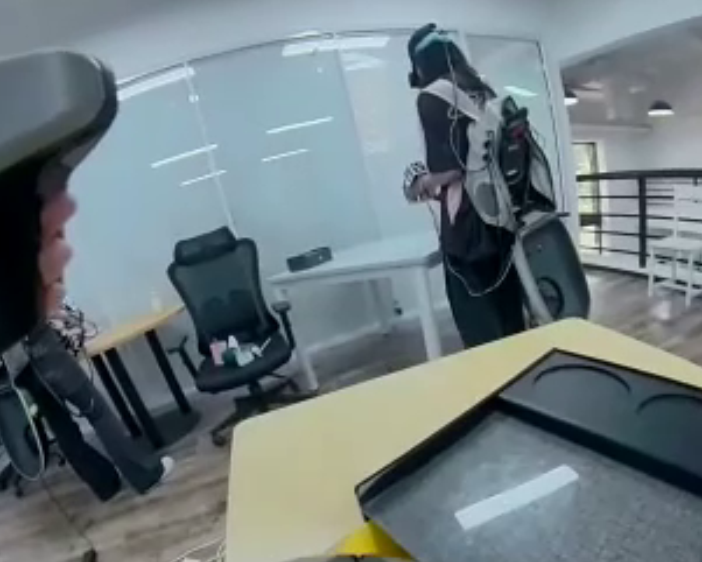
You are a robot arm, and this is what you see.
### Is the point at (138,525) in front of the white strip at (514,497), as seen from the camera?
no

